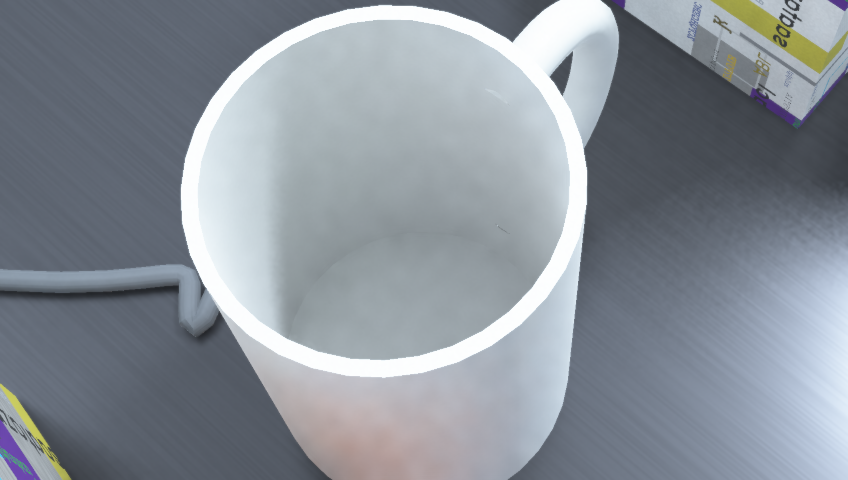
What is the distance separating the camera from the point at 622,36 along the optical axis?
0.39 m

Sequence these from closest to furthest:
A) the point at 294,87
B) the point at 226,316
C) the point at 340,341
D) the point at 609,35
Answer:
the point at 226,316, the point at 294,87, the point at 609,35, the point at 340,341

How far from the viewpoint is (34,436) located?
34.0cm

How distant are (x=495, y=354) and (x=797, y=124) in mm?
156

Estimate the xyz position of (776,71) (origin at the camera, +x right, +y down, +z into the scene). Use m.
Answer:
(0.088, -0.042, 0.358)

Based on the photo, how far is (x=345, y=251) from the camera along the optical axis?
0.36 metres

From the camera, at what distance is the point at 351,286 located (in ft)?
1.18

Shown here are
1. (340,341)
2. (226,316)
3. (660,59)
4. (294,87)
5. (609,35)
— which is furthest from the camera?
(660,59)

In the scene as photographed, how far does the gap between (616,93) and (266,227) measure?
116mm

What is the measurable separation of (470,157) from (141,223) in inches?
4.09

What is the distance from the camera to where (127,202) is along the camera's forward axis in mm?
377

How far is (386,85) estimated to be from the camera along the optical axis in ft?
0.96

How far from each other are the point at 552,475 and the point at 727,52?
0.12 m

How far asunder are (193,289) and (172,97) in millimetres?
59

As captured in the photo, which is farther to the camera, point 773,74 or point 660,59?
point 660,59

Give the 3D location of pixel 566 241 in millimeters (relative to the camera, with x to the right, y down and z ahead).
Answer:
(25, 0, 249)

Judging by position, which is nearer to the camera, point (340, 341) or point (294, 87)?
point (294, 87)

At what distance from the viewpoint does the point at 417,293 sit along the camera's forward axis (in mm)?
358

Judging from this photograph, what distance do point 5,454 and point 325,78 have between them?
0.320 ft

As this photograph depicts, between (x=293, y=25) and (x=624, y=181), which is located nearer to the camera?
(x=624, y=181)

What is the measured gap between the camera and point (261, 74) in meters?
0.27

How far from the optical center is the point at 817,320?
35.3 cm

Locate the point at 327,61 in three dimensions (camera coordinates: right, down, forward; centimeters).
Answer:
(-1.9, -3.5, 27.8)
